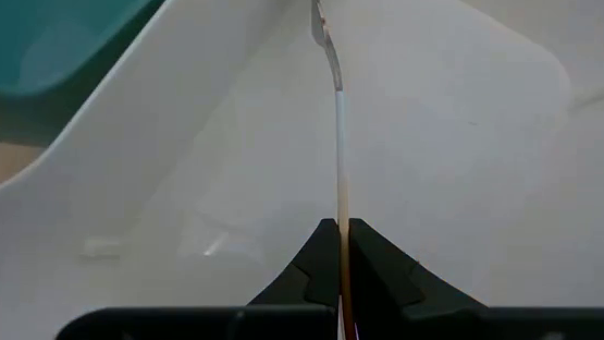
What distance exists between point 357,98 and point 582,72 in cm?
9.6

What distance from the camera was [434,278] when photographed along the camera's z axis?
0.223ft

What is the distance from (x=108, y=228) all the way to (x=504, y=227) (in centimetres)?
15.2

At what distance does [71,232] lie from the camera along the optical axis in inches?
5.41

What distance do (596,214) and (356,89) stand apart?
0.345ft

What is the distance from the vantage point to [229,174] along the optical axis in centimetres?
13.8

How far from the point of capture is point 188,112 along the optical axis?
14.3 cm

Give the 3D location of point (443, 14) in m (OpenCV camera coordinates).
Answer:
(0.061, -0.067, 0.149)

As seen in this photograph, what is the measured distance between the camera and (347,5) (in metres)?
0.15

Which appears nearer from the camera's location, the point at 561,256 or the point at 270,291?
the point at 270,291

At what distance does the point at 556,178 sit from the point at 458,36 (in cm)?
7.0

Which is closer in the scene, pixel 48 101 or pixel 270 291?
pixel 270 291

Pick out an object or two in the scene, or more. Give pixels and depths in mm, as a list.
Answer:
- orange handle (339, 116): 141 mm

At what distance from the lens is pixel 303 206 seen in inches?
5.29

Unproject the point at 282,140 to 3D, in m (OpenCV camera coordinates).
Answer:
(-0.008, -0.012, 0.139)

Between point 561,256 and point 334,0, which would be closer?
point 561,256

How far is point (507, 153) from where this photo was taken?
0.14 m

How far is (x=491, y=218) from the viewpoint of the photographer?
131 mm
